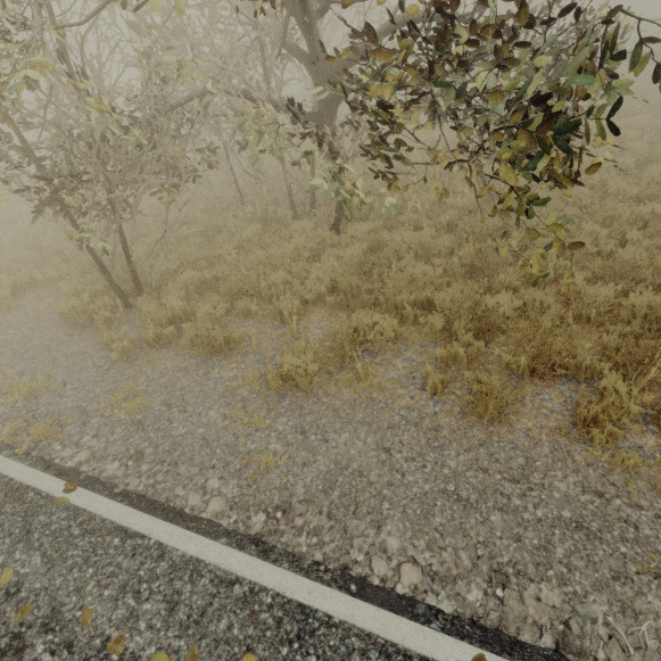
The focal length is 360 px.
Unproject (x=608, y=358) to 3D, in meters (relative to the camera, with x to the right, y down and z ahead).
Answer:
(3.61, 0.36, 4.73)

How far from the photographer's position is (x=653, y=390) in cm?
418

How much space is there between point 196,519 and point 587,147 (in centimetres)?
1306

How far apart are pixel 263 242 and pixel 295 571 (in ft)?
22.2

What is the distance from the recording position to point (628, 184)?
7.70 m

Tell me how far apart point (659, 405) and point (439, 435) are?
2.27 metres

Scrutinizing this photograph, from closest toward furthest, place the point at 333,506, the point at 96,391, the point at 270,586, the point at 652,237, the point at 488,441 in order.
the point at 270,586, the point at 333,506, the point at 488,441, the point at 96,391, the point at 652,237

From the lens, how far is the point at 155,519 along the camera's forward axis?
3641 mm

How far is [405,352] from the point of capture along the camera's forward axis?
17.2 feet

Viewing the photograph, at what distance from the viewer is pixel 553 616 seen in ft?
9.12

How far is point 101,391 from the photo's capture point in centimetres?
540

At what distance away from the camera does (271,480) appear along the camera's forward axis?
3.96 metres

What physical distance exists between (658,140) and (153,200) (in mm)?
15293

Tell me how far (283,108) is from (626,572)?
777 centimetres

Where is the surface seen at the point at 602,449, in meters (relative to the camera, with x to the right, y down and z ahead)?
(2.78, 1.22, 3.73)

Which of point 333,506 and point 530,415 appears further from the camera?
point 530,415

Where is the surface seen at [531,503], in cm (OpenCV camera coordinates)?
(189, 162, 343)

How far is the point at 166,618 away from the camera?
2.95 meters

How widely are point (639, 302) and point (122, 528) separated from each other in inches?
265

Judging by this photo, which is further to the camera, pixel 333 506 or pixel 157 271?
pixel 157 271

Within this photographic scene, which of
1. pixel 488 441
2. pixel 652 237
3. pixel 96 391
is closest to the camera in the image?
pixel 488 441

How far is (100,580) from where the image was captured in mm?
3232

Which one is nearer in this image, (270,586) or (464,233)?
(270,586)
